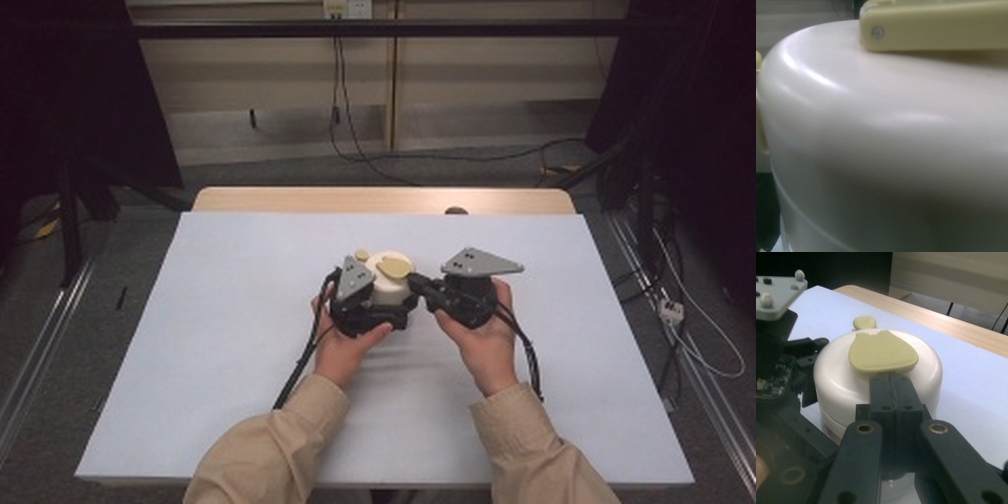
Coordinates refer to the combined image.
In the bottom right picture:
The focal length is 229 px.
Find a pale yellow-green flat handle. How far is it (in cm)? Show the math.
Pixel: (882, 352)
Edge pixels: (848, 354), (913, 348)
Apparent size = √((913 - 848)² + (354 - 348)²) = 65 px
Actual size ≈ 3.3 cm
Depth = focal length · actual size / apparent size = 229 · 3.3 / 65 = 11.6 cm
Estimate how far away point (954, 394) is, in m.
0.27
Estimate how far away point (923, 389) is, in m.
0.10
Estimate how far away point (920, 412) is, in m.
0.08
